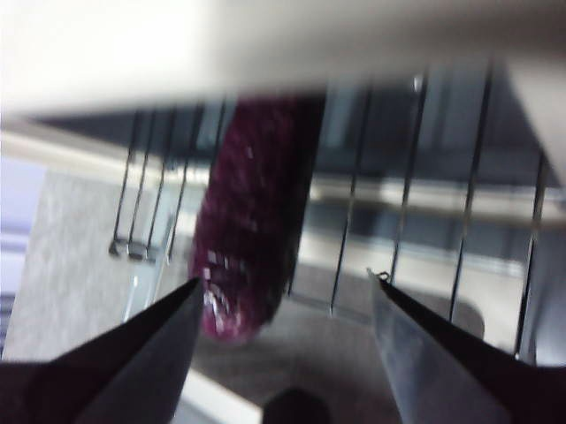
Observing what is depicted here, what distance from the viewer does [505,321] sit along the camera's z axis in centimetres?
18.9

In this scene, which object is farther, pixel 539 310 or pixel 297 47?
pixel 539 310

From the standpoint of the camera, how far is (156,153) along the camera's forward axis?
0.911 feet

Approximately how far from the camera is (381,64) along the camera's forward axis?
2.67 inches

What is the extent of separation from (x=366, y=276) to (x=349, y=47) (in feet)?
0.614

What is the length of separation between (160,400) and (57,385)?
44mm

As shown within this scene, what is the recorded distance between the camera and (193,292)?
117mm

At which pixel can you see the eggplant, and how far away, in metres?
[252, 230], 0.155 metres

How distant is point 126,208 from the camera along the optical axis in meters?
0.420

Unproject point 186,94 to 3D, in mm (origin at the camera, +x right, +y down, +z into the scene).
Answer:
(-22, -25, 85)

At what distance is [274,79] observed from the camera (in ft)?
0.249

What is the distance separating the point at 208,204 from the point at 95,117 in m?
0.126

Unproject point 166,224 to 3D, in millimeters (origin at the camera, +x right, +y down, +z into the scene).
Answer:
(-115, 13, 371)

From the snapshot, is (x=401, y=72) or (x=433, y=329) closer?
(x=401, y=72)

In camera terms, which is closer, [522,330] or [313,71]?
[313,71]

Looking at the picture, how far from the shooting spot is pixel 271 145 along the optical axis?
16.1cm

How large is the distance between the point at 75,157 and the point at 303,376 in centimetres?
20.2

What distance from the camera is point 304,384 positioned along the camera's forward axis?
0.831ft
